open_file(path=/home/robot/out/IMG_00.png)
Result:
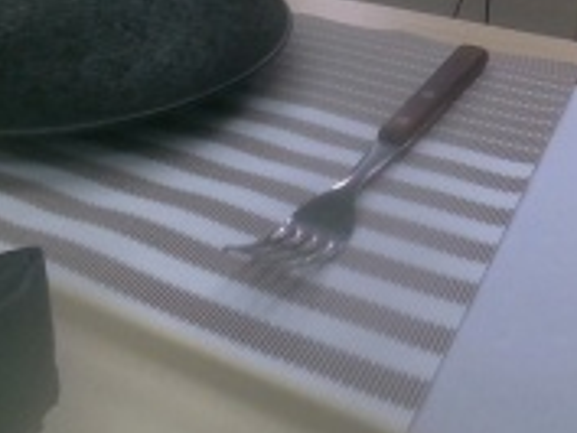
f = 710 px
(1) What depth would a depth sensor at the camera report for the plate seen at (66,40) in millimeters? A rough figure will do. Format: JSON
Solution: {"result_mm": 374}
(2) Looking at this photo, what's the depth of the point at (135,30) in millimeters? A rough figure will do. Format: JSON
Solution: {"result_mm": 381}
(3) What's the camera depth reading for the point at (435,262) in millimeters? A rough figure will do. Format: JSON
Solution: {"result_mm": 236}
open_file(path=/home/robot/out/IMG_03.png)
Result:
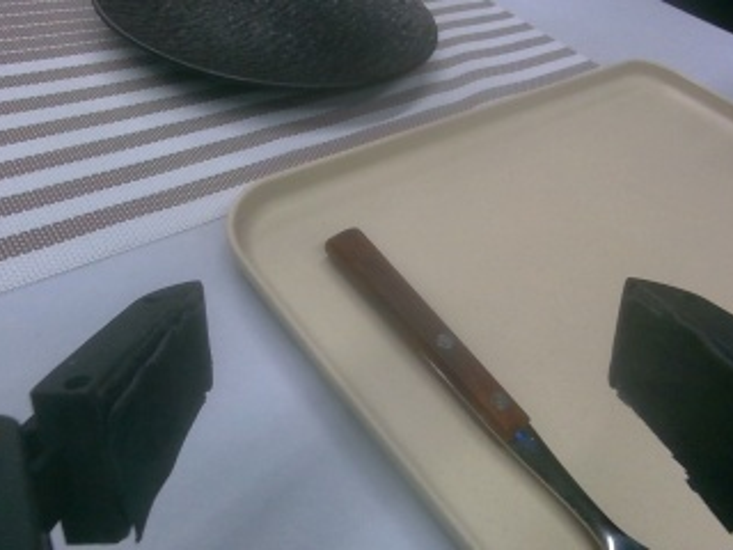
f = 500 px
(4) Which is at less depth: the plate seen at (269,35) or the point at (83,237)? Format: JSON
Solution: {"result": "point at (83,237)"}
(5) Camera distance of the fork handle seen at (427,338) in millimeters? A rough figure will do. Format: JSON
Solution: {"result_mm": 179}
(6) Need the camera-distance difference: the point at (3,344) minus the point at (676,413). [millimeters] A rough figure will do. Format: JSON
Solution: {"result_mm": 81}
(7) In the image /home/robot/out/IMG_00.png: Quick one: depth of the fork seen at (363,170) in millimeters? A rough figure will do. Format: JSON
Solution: {"result_mm": 281}
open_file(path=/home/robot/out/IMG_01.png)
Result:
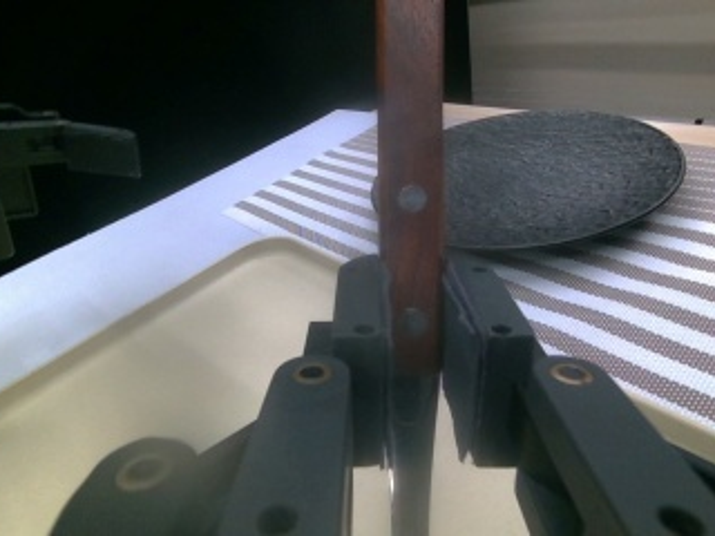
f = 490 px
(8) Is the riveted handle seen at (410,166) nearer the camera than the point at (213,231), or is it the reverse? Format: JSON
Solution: {"result": "riveted handle seen at (410,166)"}
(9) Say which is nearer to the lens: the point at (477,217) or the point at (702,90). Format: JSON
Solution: {"result": "point at (477,217)"}
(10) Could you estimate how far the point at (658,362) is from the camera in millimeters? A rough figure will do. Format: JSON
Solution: {"result_mm": 209}
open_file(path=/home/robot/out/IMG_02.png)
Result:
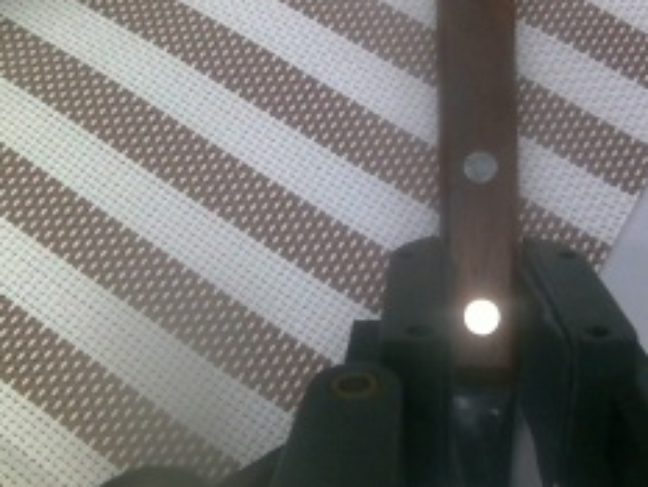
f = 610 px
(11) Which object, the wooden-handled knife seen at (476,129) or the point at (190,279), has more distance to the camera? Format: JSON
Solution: {"result": "point at (190,279)"}
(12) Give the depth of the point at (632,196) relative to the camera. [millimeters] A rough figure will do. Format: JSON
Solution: {"result_mm": 105}
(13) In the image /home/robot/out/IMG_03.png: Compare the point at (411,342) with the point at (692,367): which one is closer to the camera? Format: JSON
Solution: {"result": "point at (692,367)"}
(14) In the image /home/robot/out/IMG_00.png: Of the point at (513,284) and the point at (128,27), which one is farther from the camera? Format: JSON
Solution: {"result": "point at (128,27)"}
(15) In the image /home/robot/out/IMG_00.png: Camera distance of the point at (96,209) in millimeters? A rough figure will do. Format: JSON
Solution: {"result_mm": 265}
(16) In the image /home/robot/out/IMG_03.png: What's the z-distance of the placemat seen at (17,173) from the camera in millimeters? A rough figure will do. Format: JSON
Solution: {"result_mm": 208}
